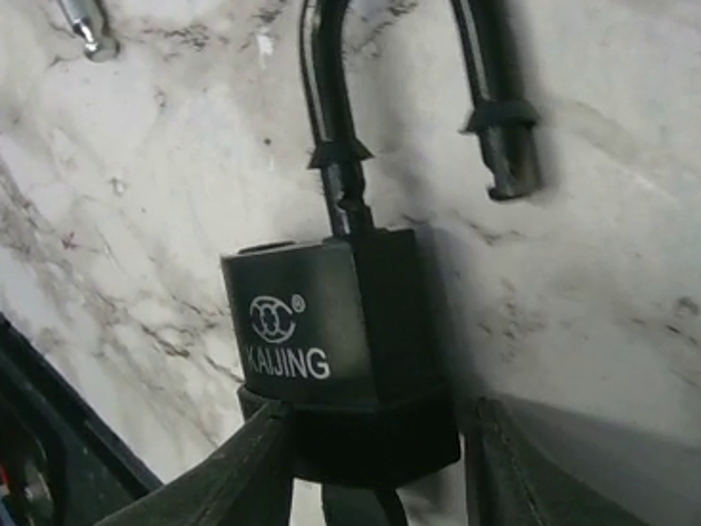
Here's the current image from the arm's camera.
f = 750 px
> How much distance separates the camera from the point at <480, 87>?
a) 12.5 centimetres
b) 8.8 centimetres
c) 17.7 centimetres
a
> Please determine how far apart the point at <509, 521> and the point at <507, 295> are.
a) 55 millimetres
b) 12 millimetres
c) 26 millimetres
a
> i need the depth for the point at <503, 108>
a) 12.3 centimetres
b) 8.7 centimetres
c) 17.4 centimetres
a
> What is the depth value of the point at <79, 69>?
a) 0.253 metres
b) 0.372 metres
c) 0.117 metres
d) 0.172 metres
a
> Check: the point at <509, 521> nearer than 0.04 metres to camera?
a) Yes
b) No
b
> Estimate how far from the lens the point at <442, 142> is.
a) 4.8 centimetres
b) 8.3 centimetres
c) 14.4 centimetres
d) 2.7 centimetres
c
